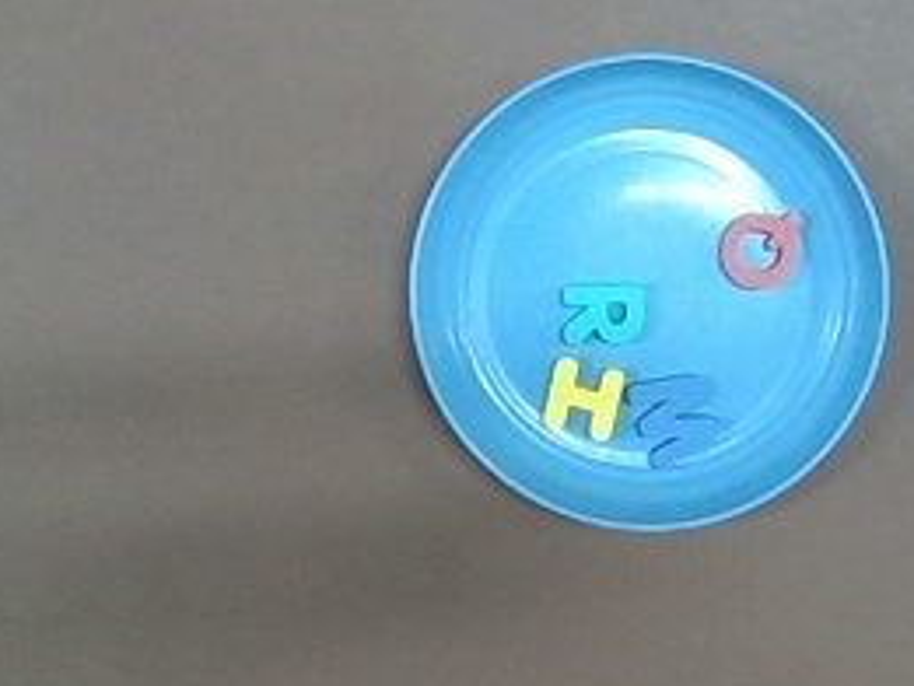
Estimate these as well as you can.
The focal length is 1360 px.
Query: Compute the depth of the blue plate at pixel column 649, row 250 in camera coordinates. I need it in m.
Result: 0.575 m.
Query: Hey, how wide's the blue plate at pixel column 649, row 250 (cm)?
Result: 19.7 cm.
